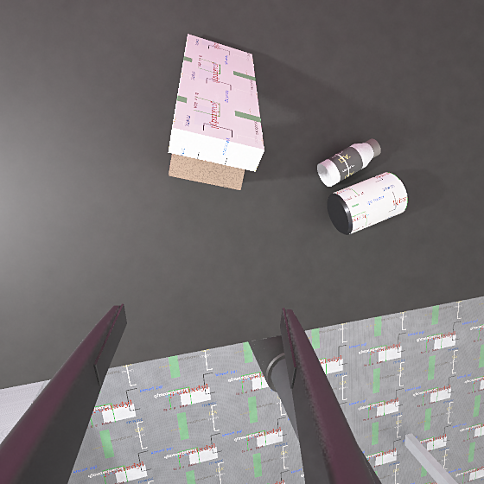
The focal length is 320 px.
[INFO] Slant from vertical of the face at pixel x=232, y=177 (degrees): 90
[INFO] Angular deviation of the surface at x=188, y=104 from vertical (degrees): 40
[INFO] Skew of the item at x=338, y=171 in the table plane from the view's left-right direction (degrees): 28
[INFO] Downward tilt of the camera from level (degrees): 72
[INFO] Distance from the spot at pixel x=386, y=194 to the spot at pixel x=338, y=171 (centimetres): 8.4
